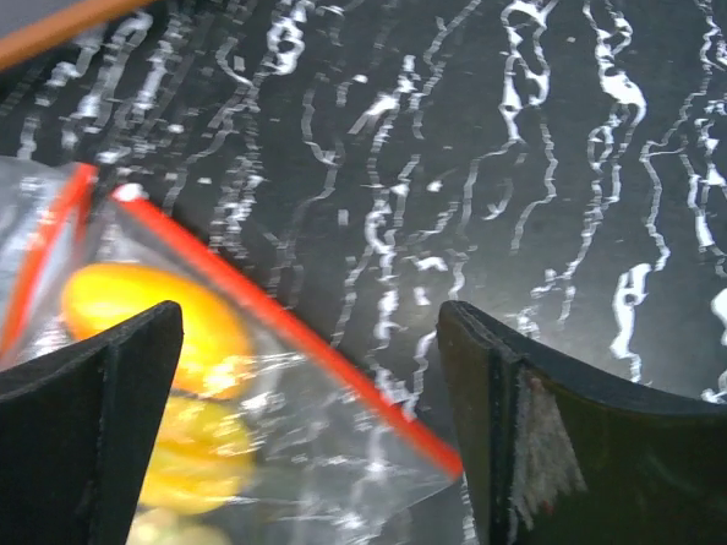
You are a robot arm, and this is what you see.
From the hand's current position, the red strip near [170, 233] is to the left.
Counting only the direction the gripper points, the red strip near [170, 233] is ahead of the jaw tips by 11.2cm.
